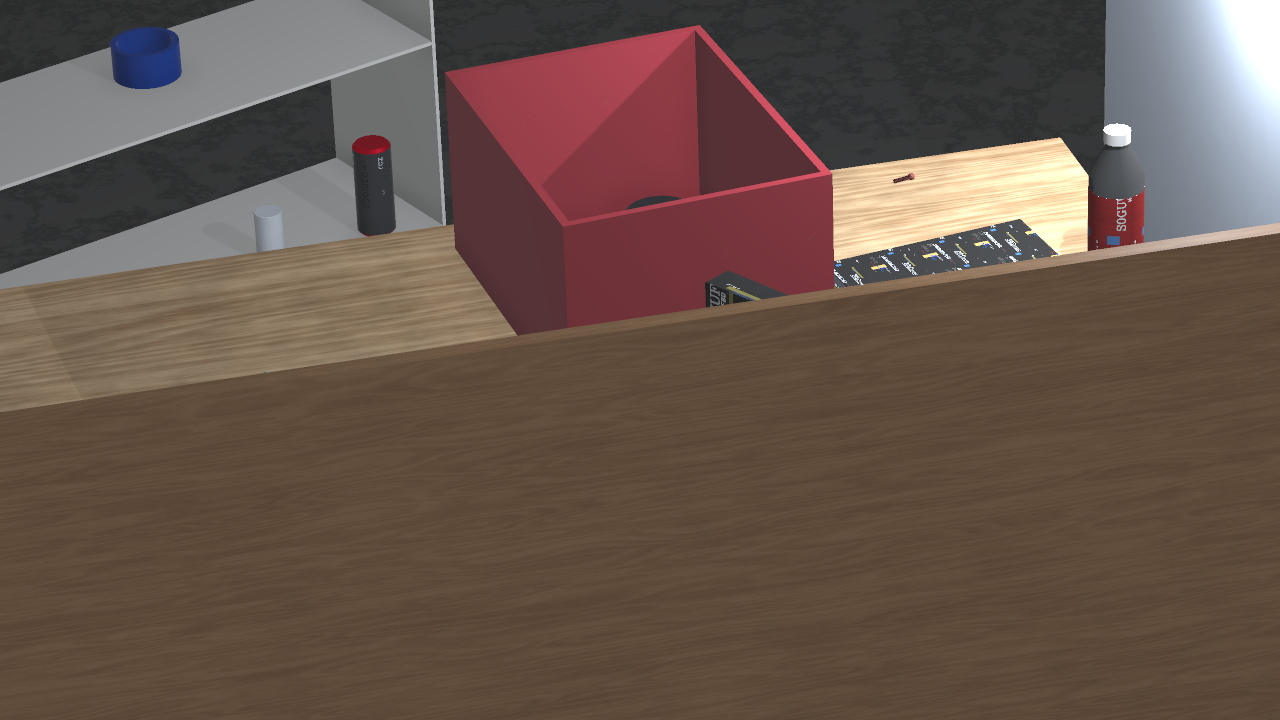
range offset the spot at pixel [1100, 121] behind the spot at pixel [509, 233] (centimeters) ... 229
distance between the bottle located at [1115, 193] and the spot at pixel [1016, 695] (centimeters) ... 70
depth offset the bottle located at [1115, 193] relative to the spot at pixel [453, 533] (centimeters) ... 70
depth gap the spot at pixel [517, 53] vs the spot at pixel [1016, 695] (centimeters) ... 296
